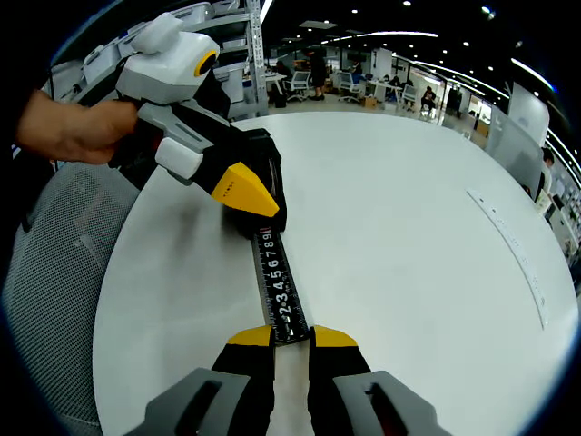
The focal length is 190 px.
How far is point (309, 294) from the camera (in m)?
0.145
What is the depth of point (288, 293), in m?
0.126
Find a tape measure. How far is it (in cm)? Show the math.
Location: (277, 286)
Edges: (260, 290), (293, 281)
Span in the image = sqrt((293 - 260)**2 + (290 - 281)**2) = 34 px
Physical span ~ 2.4 cm
Distance = focal length * physical span / span in the image = 190 * 2.4 / 34 = 13.4 cm
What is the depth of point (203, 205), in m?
0.224
